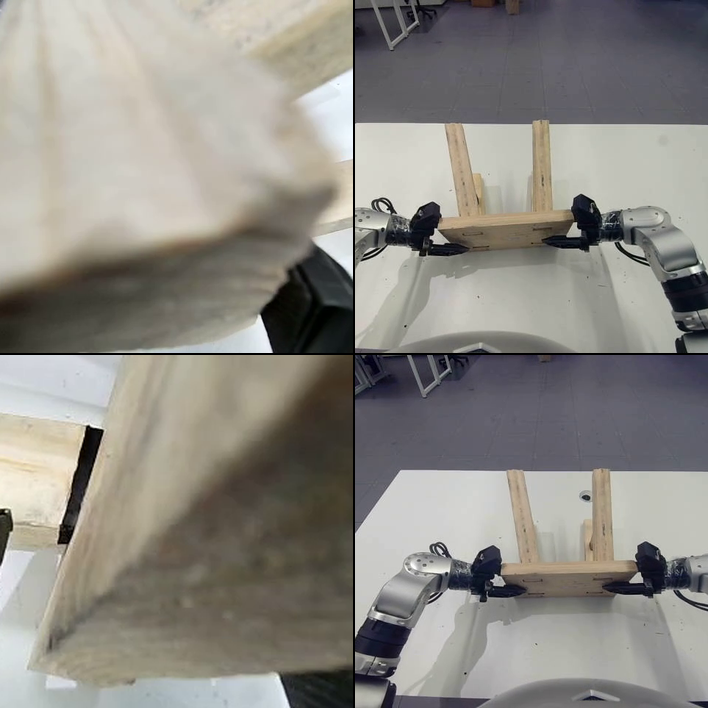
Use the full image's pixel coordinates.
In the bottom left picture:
> Find the difference in distance from the camera, the point at (65, 503) versus the board @ (308, 429). Reply in plain English.
Estimated 75 millimetres.
> What's the distance to the point at (235, 496) from the camera position? Reply in plain English.
I'd estimate 43 millimetres.
> Estimate the distance between the camera and the point at (250, 388). Reply in plain English.
The camera is 41 millimetres from the point at (250, 388).
> Which of the point at (21, 428) and the point at (206, 589) is the camera farther from? Reply in plain English.
The point at (21, 428) lies farther out.
